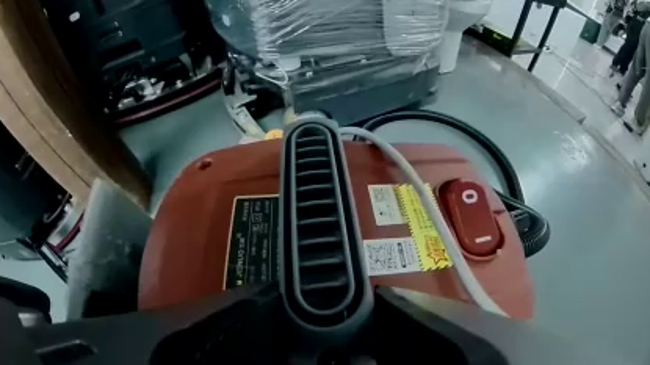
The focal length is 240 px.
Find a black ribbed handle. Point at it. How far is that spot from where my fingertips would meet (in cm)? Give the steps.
Where the fingertips would meet: at (318, 279), depth: about 10.7 cm
Black ribbed handle: at (325, 221), depth: about 9.6 cm
Ahead = object depth - fingertip depth = 9.6 - 10.7 = -1.1 cm
Right of the fingertips: about 0.3 cm
Down from the fingertips: about -3.1 cm
Distance = sqrt(ahead^2 + right^2 + down^2) = sqrt((-1.1)^2 + 0.3^2 + (-3.1)^2) = 3.3 cm
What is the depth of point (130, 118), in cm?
83.5
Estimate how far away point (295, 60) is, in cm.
54.6
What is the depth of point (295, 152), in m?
0.12
